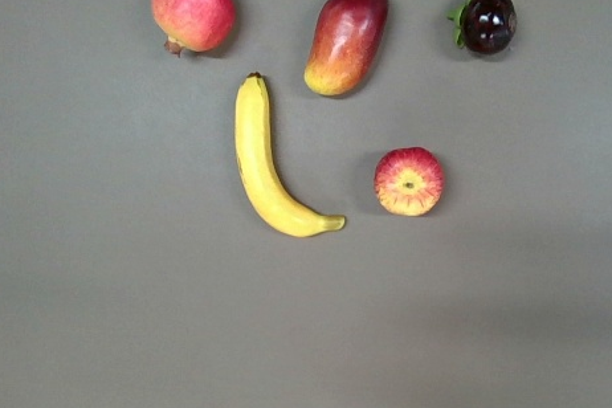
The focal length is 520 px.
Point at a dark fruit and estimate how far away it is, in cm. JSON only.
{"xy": [485, 21], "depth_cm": 50.8}
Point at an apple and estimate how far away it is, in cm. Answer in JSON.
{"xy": [408, 174], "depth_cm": 53.2}
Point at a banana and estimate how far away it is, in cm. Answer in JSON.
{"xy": [284, 213], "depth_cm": 57.2}
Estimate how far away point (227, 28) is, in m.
0.539
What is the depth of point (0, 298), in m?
0.643
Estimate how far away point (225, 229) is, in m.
0.615
